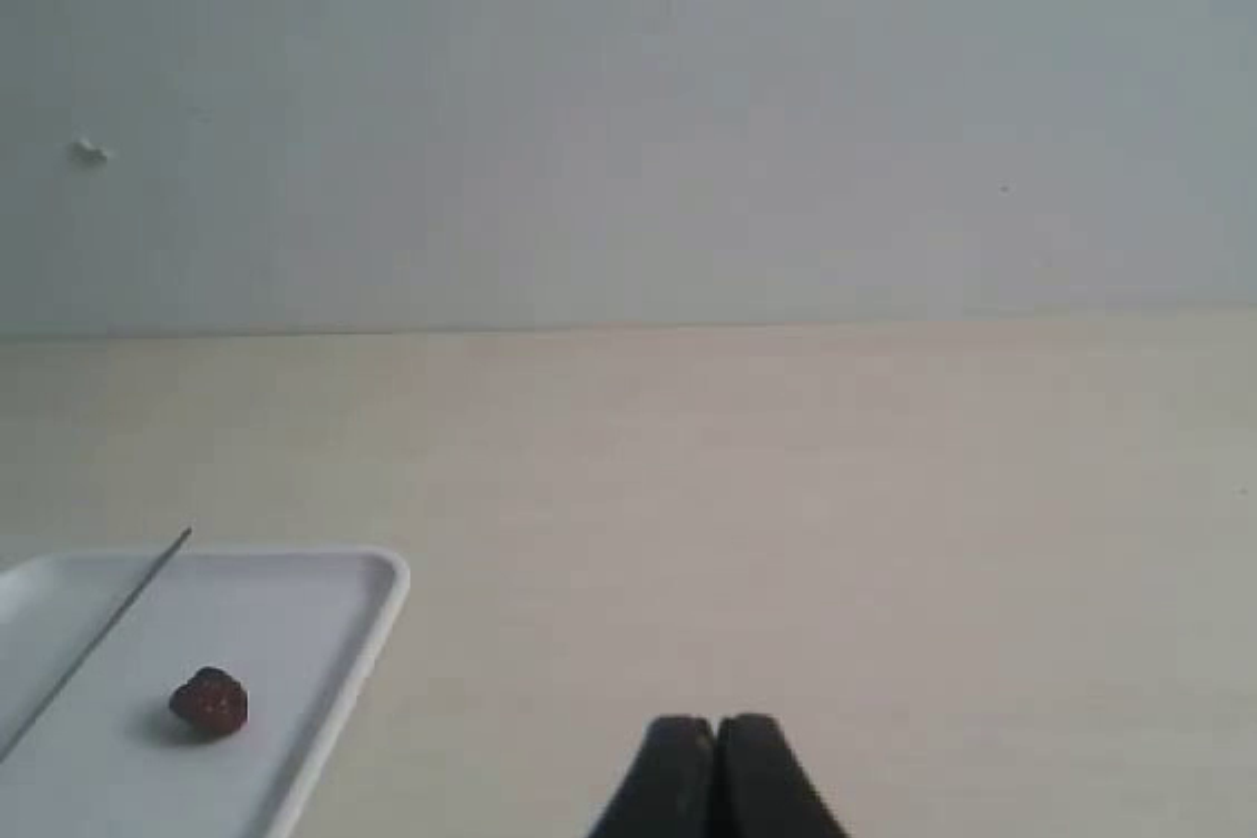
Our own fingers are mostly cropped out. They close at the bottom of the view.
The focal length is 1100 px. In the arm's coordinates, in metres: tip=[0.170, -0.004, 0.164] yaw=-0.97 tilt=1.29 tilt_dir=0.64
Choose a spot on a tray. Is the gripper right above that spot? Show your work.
Tray: pixel (150, 834)
Where the gripper would land: below the picture
Gap right in the picture: about -0.203 m
Gap up in the picture: about 0.148 m
Picture right, in the arm's axes = (cos(yaw), sin(yaw)) = (cos(-0.97), sin(-0.97)) = (0.565, -0.825)
Picture up, in the arm's axes = (-sin(yaw), cos(yaw)) = (0.825, 0.565)
Move = gap right * picture right + gap up * picture up = -0.203 * (0.565, -0.825) + 0.148 * (0.825, 0.565) = (0.007, 0.251) m
Goal = tip + move = (0.170, -0.004) + (0.007, 0.251) = (0.177, 0.247) m
Length of the move = sqrt(0.007^2 + 0.251^2) = 0.251 m
Lined up (within 0.02 m)? 0.251 >= 0.02, so no
